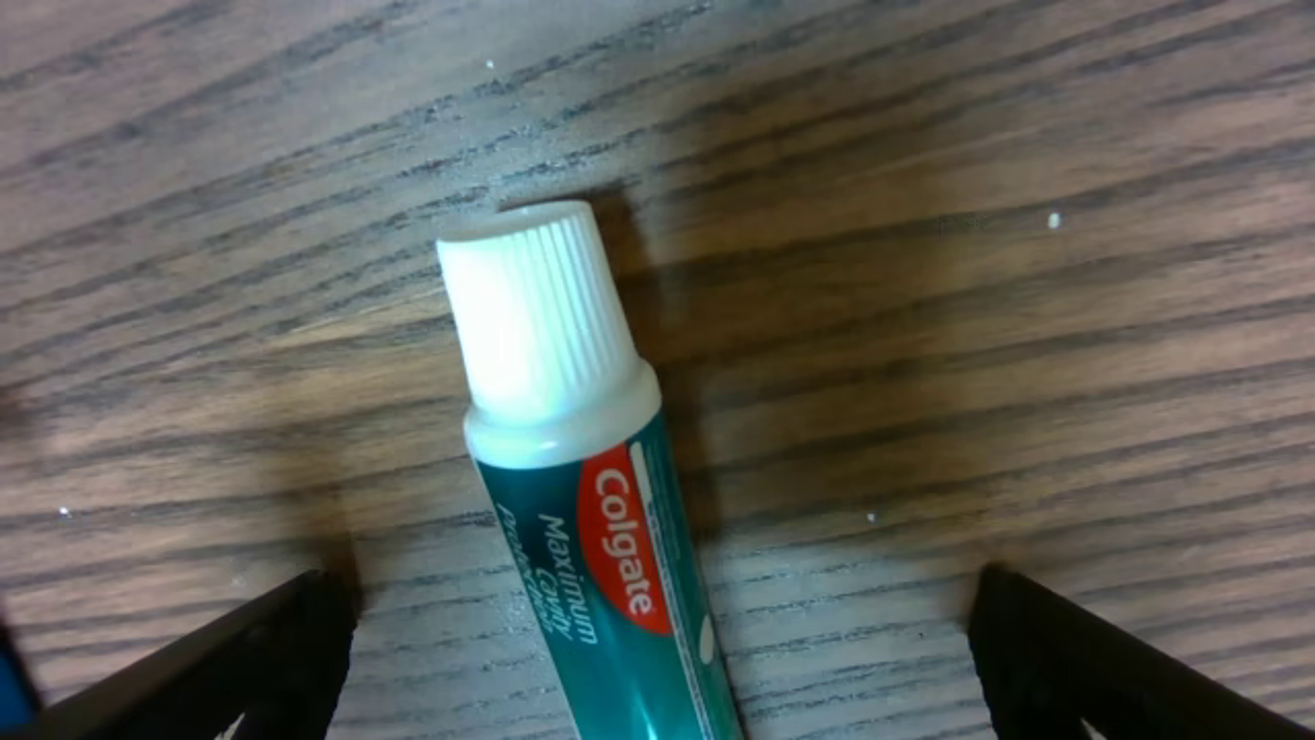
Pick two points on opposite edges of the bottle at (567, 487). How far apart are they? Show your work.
Real size: about 1.9 cm
Opposite edges: (494, 505), (670, 462)
Apparent size = sqrt((670 - 494)^2 + (505 - 462)^2) = 181 px
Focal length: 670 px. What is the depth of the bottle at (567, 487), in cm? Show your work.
Distance from the camera = focal length * real size / apparent size = 670 * 1.9 / 181 = 7.0 cm
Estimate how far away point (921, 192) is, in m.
0.076
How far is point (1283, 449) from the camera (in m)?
0.086
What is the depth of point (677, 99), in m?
0.074
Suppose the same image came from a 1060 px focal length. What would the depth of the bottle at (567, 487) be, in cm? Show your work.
Distance from the camera = focal length * real size / apparent size = 1060 * 1.9 / 181 = 11.1 cm
